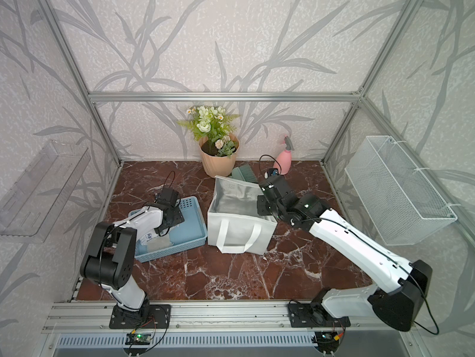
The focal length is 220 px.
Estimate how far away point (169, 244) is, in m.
0.90
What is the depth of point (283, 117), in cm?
107.5
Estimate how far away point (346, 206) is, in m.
1.10
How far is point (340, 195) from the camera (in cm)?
114.2
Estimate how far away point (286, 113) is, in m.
1.06
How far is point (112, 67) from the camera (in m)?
0.88
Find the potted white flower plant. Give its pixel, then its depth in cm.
(218, 145), 103.2 cm
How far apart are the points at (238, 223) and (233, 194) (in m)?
0.17
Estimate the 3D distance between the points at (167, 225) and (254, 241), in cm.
32.4
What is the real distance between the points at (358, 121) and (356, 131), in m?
0.05
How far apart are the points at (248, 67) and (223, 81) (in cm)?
11.9
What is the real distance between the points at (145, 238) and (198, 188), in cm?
35.5
